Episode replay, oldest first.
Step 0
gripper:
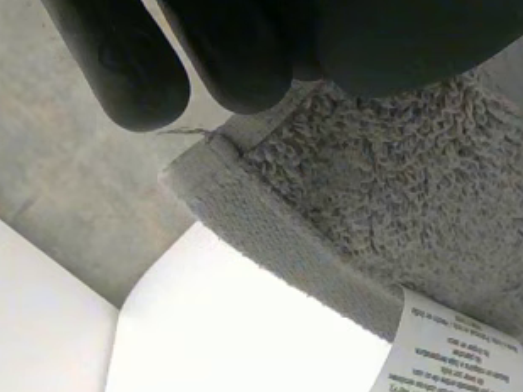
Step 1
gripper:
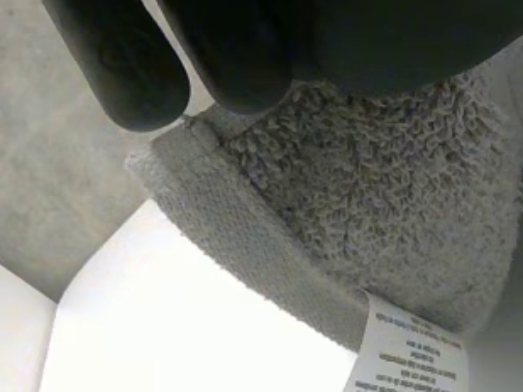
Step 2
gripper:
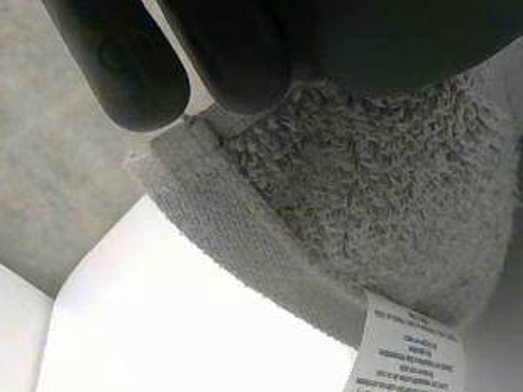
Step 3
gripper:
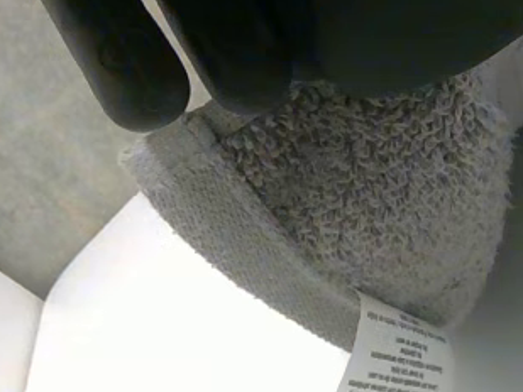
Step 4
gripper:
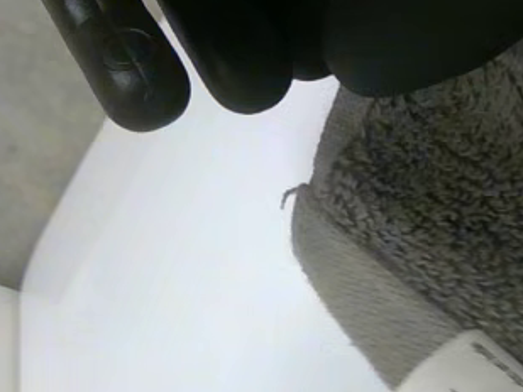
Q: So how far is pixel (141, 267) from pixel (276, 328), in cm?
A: 15.6
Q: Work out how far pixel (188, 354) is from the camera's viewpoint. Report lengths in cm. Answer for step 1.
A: 40.4
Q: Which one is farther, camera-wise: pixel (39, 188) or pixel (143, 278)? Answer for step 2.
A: pixel (39, 188)
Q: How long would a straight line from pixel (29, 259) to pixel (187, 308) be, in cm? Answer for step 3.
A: 34.3
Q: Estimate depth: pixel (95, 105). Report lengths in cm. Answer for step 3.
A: 66.7
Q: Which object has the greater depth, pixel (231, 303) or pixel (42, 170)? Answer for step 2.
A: pixel (42, 170)
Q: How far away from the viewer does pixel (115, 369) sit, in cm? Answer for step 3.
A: 45.3
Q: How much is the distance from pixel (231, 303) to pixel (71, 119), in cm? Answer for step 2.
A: 34.9
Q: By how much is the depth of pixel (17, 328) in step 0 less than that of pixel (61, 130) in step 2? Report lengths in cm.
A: 9.9
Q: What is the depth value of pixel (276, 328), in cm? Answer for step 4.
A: 23.9
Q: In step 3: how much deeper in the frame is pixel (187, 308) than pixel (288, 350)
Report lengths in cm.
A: 11.6
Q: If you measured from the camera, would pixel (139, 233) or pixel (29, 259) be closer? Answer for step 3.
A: pixel (139, 233)
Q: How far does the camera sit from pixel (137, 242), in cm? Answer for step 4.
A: 39.7
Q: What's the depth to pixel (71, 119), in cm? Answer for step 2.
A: 66.8
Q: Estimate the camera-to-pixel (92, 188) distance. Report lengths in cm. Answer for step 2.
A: 69.7
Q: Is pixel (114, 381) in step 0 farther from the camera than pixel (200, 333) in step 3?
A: yes
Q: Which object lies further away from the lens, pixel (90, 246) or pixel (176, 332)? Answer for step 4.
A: pixel (90, 246)
